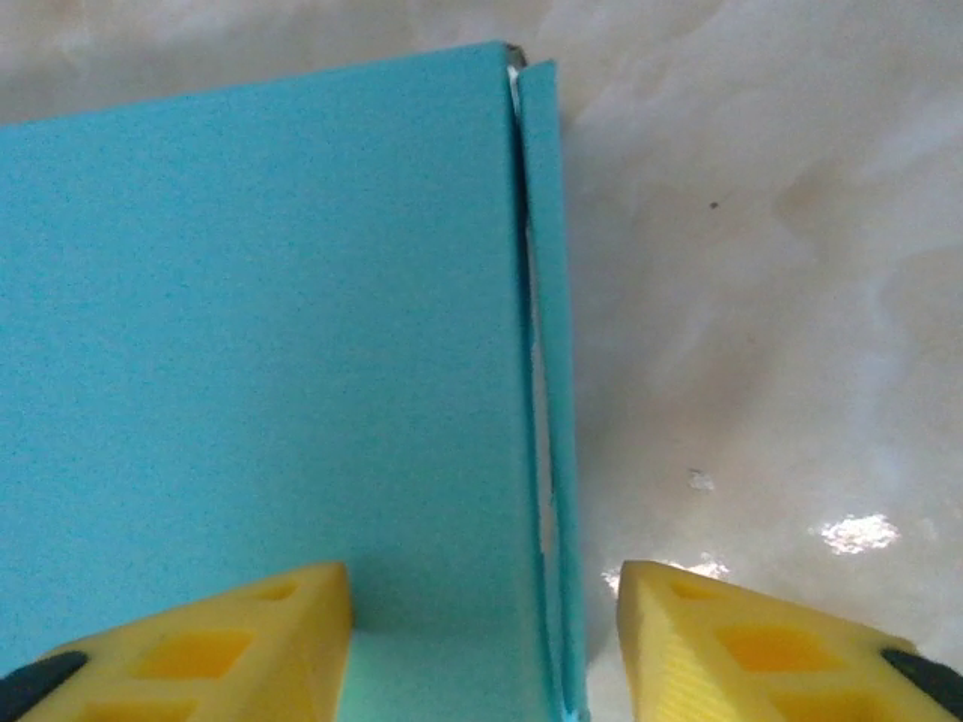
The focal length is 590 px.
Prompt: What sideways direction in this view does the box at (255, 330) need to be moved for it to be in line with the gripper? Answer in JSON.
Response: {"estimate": "right"}

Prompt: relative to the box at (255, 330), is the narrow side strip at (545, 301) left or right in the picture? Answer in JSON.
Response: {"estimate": "right"}

